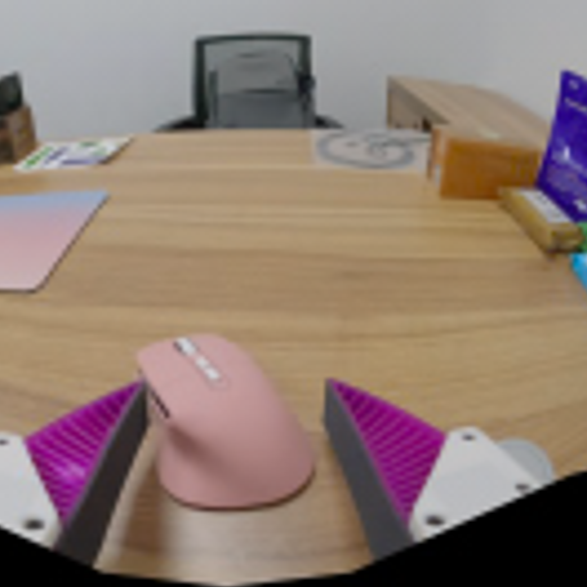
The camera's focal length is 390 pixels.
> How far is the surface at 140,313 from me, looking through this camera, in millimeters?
Approximately 285 mm
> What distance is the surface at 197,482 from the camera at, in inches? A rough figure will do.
Approximately 7 in
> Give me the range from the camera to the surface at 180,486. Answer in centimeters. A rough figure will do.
Approximately 17 cm
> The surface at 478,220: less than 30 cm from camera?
No
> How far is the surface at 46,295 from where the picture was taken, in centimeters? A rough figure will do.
Approximately 29 cm
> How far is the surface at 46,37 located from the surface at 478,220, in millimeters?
Approximately 2013 mm
